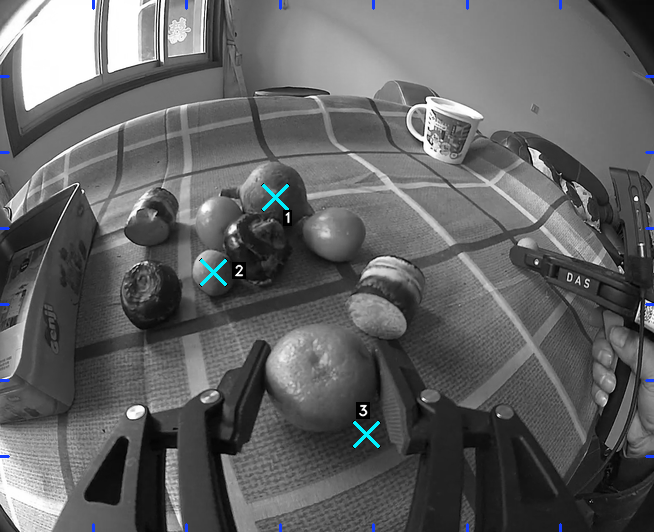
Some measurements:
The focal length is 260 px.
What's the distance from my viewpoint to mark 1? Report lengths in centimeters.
16
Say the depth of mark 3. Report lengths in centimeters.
10
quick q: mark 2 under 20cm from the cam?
Yes
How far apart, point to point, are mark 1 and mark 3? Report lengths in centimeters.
15
